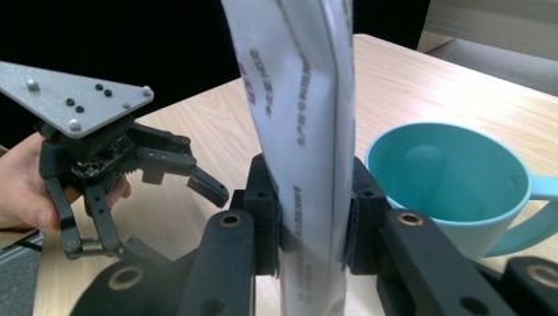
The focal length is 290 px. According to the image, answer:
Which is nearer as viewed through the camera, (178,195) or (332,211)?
(332,211)

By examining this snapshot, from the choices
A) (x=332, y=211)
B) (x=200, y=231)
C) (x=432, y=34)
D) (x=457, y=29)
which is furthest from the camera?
(x=432, y=34)

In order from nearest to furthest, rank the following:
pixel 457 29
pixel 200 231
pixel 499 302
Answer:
pixel 499 302 → pixel 200 231 → pixel 457 29

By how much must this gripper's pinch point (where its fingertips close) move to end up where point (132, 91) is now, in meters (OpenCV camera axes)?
(-0.110, -0.052, 0.085)

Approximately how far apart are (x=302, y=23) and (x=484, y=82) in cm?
46.3

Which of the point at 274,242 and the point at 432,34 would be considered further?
the point at 432,34

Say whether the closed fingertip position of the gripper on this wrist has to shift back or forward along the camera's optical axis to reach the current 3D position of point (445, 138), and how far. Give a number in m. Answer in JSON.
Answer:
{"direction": "forward", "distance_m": 0.091}

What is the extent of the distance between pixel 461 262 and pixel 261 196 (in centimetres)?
4.7

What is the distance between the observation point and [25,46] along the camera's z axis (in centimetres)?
61.8

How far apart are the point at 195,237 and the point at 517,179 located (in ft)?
0.846

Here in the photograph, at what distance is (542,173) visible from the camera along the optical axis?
0.905 feet

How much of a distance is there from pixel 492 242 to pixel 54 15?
82.6 centimetres

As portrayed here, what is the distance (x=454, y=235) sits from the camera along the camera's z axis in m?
0.145

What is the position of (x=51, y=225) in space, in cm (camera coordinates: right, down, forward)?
(-15.2, 4.6, 19.1)

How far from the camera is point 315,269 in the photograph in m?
0.082

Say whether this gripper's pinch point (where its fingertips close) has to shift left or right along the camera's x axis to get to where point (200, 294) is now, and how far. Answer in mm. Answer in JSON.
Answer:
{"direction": "left", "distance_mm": 22}

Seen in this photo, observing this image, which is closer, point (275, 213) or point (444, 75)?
point (275, 213)

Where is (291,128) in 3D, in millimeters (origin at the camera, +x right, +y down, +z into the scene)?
(3, -6, 62)

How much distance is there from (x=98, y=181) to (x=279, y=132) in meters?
0.200

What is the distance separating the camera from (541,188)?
0.519ft

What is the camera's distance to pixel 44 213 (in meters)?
0.191

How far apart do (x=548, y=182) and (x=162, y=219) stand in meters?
0.317

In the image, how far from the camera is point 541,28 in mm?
1150

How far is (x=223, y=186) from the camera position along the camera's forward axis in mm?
255

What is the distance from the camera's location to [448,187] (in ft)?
0.722

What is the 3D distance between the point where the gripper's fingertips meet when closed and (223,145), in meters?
0.288

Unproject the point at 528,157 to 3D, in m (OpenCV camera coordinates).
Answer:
(0.258, 0.000, 0.293)
